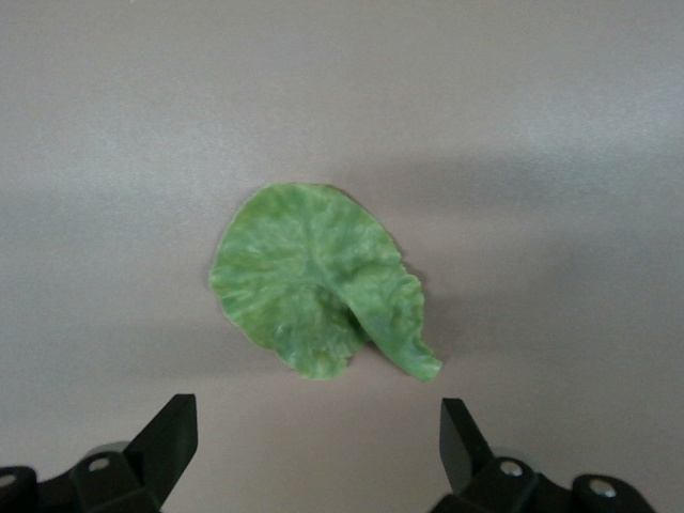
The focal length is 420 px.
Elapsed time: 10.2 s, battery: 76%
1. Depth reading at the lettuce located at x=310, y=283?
Approximately 245 millimetres
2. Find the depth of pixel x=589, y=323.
Approximately 253 millimetres
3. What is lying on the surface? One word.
Lettuce
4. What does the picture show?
A green lettuce leaf lies on a plain greyish surface, with two black gripper fingers at the bottom of the view.
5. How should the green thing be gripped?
Gently, to avoid tearing it
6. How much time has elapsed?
10.2 s
